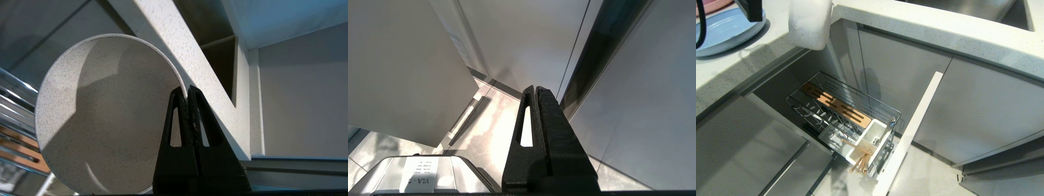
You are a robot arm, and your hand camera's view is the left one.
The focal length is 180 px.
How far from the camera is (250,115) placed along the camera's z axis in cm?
69.2

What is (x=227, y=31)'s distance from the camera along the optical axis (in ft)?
2.775

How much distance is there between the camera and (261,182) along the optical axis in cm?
60.7
